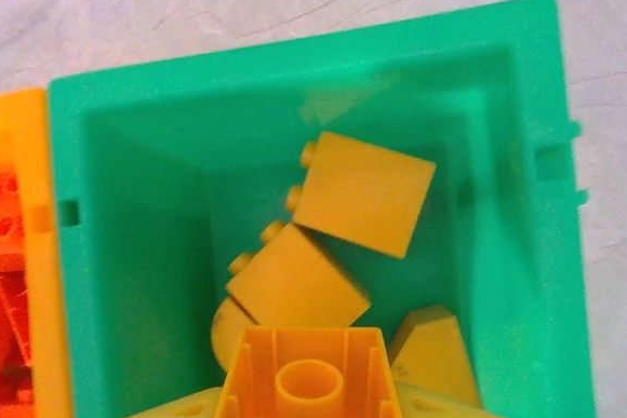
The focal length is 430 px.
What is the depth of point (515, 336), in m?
0.105
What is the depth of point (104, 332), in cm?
10.6
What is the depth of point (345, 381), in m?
0.093
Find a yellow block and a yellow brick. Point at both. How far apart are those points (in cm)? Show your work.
Yellow block: at (363, 192), depth ≈ 13.6 cm
Yellow brick: at (291, 284), depth ≈ 14.0 cm
Offset across the image ≈ 3.8 cm
Depth offset = 14.0 - 13.6 = 0.4 cm
Distance = sqrt(offset across the image^2 + depth offset^2) = sqrt(3.8^2 + 0.4^2) = 3.8 cm
